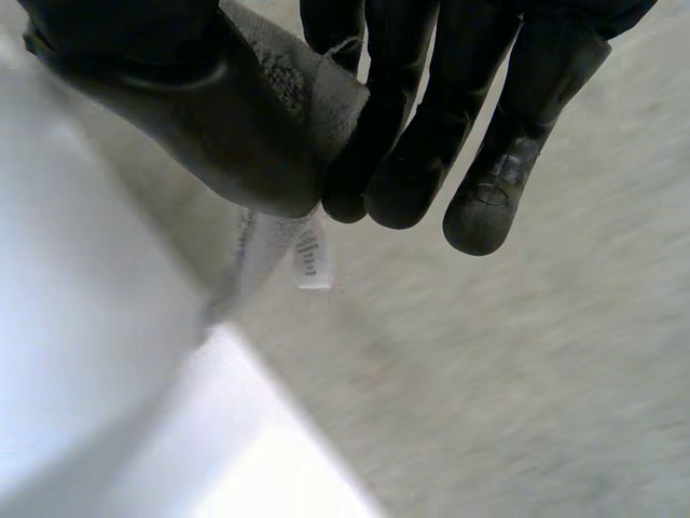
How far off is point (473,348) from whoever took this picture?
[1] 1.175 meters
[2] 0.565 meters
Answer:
2
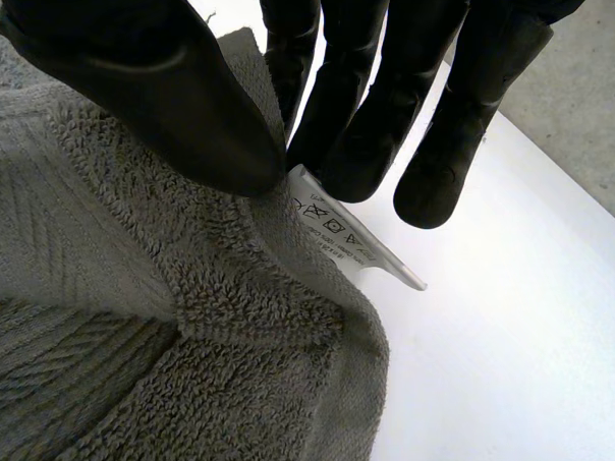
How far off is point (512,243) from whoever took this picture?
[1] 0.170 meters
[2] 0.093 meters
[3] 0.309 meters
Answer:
3
